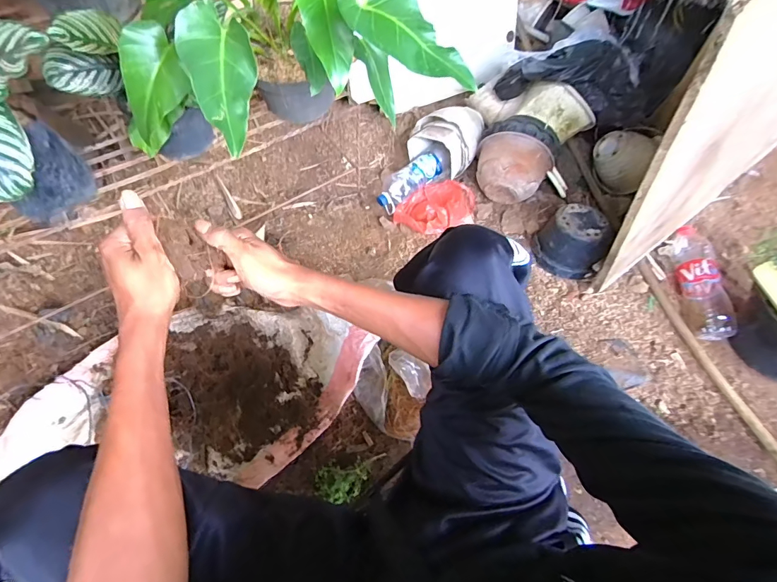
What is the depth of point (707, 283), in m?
0.985
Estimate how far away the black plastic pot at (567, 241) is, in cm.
103.8
